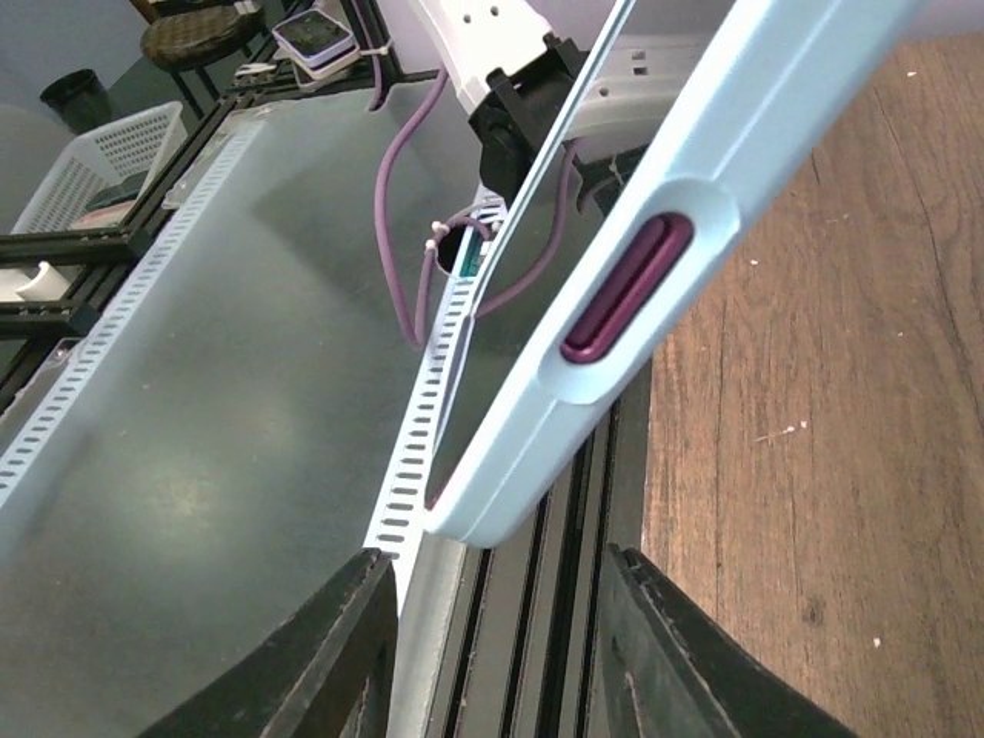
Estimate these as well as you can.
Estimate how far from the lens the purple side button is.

59 millimetres

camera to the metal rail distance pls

337 millimetres

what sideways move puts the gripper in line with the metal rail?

7 millimetres right

